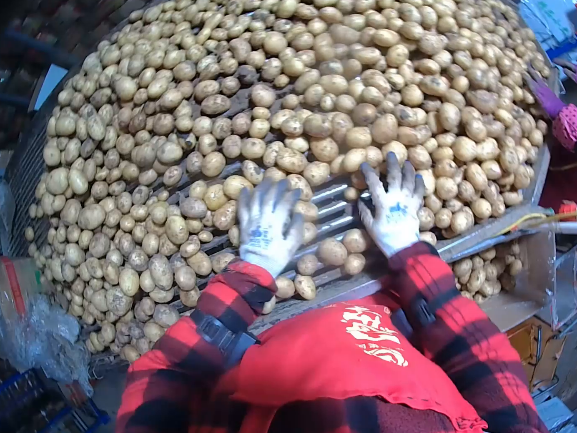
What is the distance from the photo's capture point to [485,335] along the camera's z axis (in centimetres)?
22.9

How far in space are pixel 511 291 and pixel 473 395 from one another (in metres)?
0.661

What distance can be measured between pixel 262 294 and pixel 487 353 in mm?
325

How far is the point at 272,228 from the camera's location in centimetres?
39.4

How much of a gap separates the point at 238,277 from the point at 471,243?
1.467ft

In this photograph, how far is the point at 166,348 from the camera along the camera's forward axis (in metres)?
0.297

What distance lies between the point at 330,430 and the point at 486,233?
0.496m

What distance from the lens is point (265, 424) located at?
5.45 inches

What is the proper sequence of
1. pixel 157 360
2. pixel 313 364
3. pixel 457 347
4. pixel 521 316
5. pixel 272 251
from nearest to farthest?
pixel 313 364 → pixel 457 347 → pixel 157 360 → pixel 272 251 → pixel 521 316

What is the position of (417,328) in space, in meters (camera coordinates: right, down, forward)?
(0.190, 0.168, 0.323)

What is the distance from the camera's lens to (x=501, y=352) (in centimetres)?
20.1

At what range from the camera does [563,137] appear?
31.8 cm

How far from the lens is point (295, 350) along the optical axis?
0.769 ft

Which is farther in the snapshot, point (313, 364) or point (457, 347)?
point (457, 347)

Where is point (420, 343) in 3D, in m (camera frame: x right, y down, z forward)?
(0.197, 0.194, 0.318)

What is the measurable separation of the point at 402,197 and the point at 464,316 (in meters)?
0.218

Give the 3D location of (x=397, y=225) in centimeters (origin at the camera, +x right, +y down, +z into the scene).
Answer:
(17.5, 1.4, 38.8)

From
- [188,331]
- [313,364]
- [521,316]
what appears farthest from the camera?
[521,316]

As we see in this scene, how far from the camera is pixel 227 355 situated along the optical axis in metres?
0.329

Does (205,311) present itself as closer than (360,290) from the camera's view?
Yes

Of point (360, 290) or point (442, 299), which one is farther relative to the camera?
point (360, 290)

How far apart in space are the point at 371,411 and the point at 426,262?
10.02 inches

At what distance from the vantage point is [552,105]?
1.067 ft
